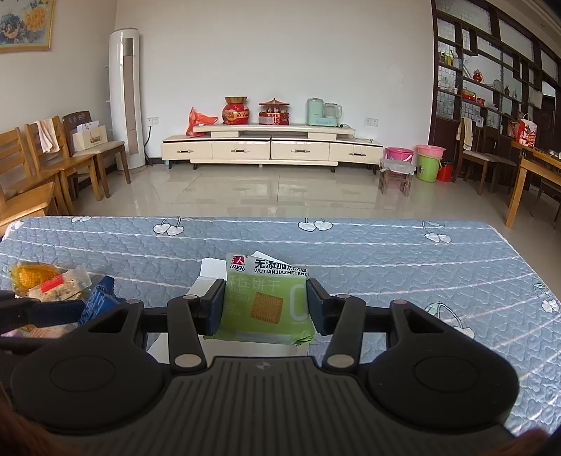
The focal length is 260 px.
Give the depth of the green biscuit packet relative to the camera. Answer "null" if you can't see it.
about 0.12 metres

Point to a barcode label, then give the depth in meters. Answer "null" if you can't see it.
null

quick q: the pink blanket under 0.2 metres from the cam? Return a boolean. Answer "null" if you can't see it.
null

